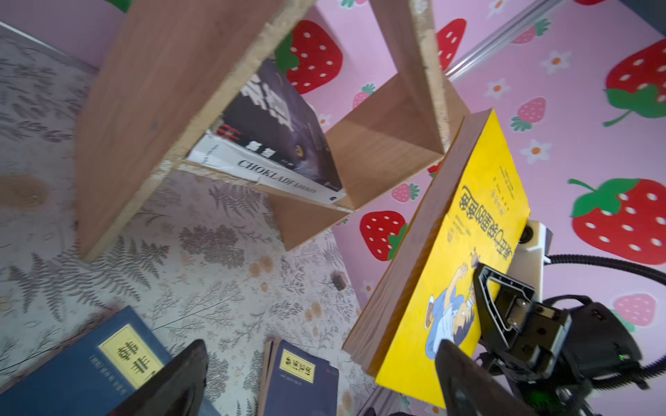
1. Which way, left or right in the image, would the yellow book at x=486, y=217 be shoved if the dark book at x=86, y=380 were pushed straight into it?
right
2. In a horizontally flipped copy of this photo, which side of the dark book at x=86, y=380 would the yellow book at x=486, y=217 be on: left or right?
left
